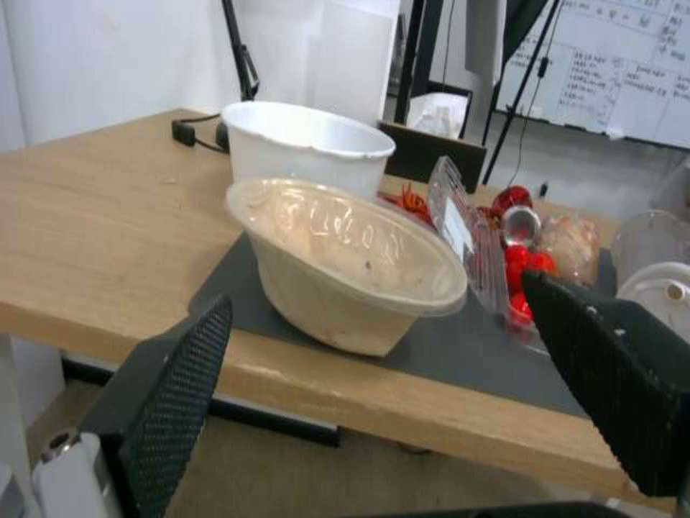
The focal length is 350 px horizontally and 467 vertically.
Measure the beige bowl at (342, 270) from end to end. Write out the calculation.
Physical span ≈ 13.6 cm
Opposite edges: (249, 234), (450, 312)
Span in the image = sqrt((450 - 249)^2 + (312 - 234)^2) = 216 px
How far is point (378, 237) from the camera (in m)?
0.320
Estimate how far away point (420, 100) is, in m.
0.733
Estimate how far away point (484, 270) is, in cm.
37.9
